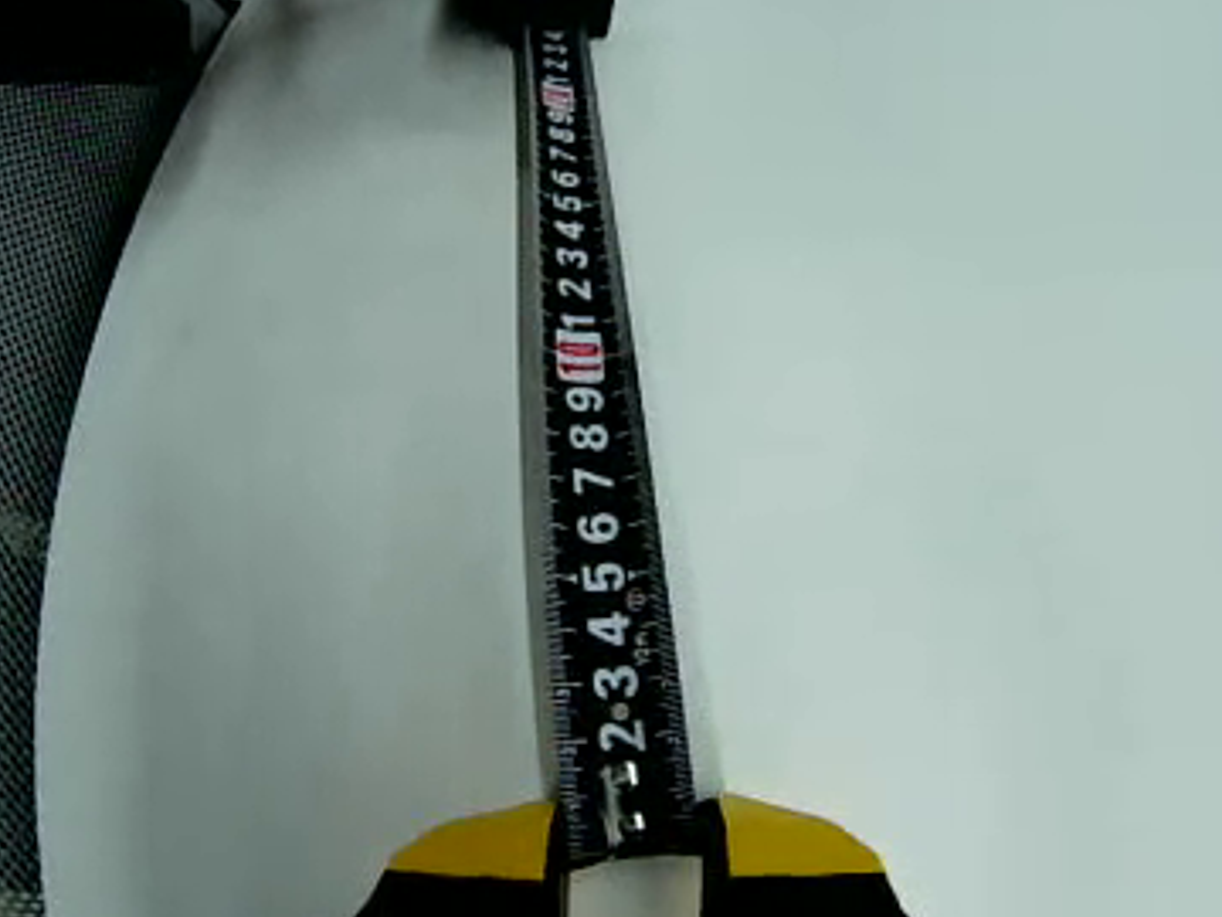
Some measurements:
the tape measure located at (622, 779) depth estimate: 4.3in.
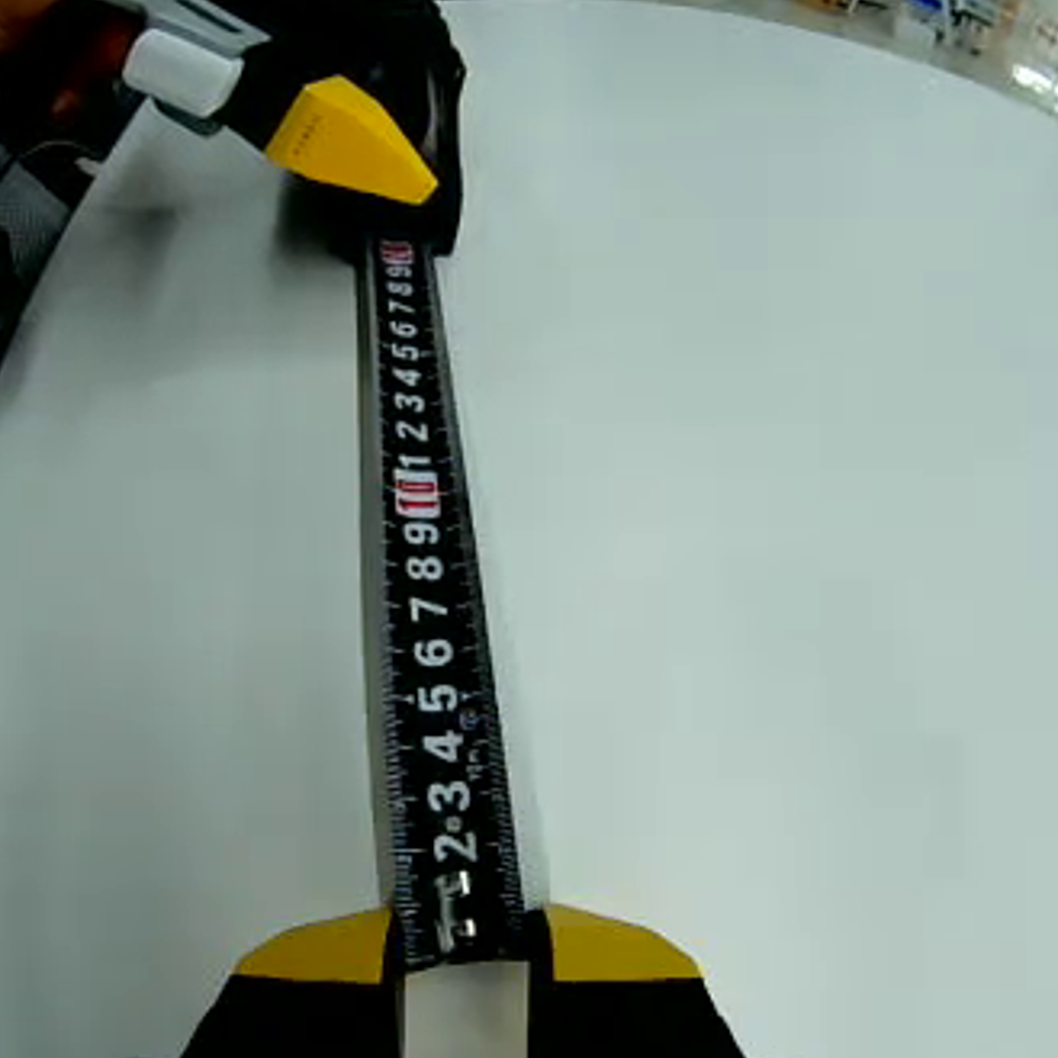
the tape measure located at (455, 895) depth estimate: 4.3in.
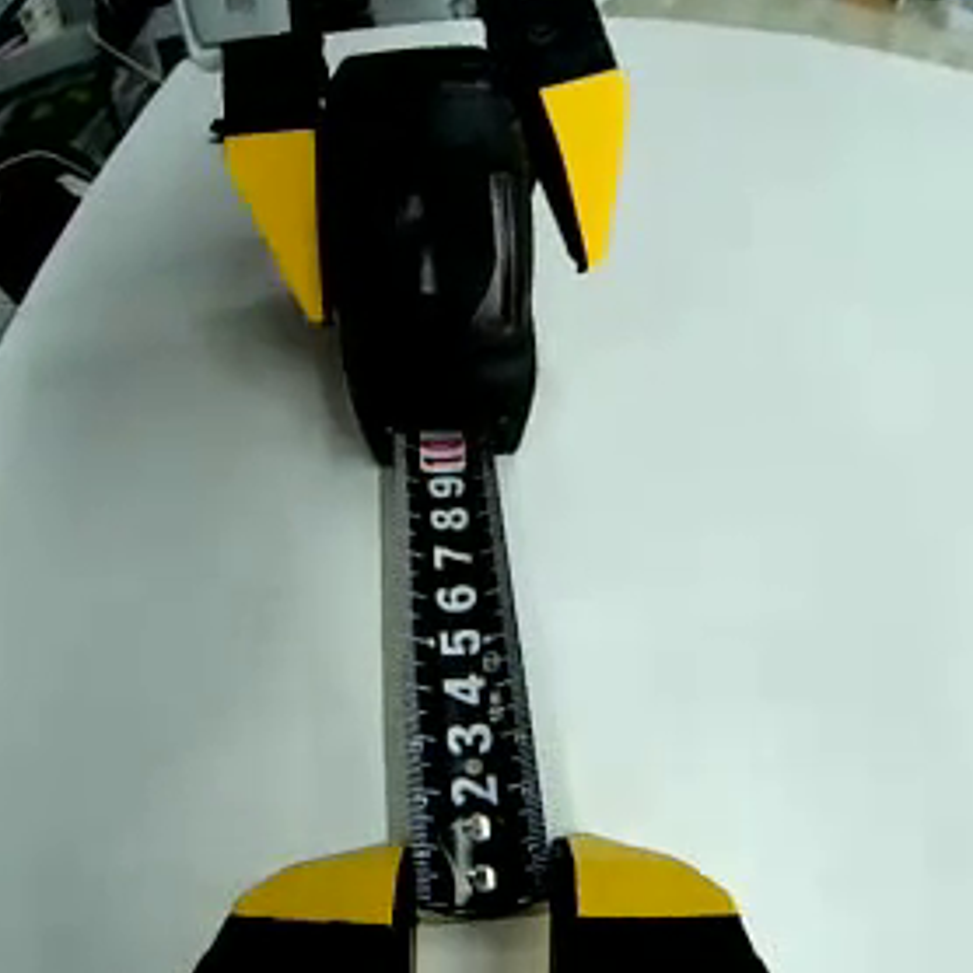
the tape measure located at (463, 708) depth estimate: 5.2in.
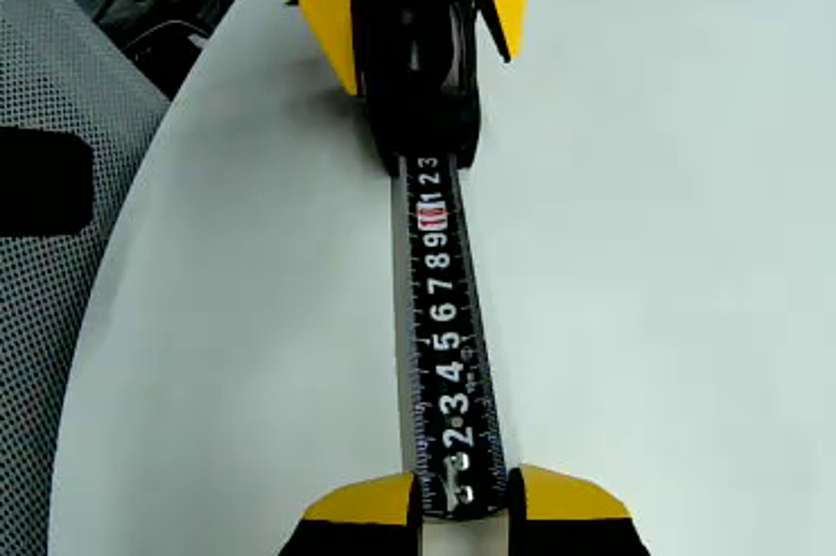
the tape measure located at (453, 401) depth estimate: 5.1in.
